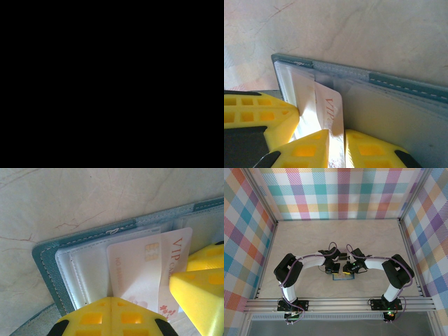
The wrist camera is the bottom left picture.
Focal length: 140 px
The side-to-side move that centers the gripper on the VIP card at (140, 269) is 18 millimeters to the right.
